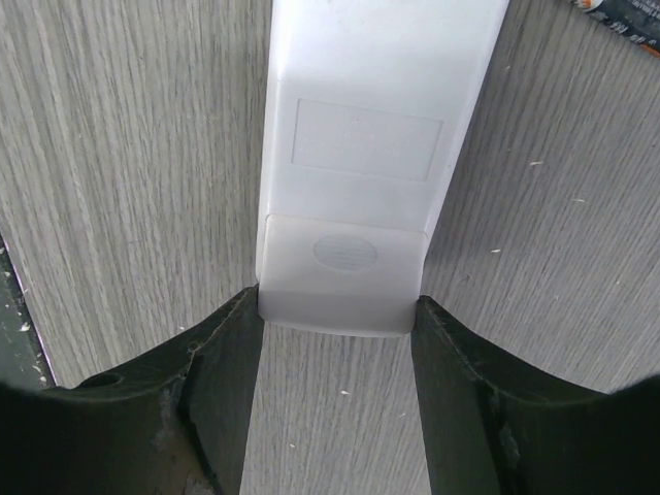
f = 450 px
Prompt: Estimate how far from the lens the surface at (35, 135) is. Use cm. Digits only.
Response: 13.6

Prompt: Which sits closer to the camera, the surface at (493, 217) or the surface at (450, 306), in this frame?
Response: surface at (493, 217)

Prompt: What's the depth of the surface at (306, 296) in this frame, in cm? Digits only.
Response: 13.3

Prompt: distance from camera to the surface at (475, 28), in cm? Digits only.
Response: 10.2

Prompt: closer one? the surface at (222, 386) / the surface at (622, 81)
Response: surface at (222, 386)

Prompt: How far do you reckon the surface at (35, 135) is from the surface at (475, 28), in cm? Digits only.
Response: 12.8

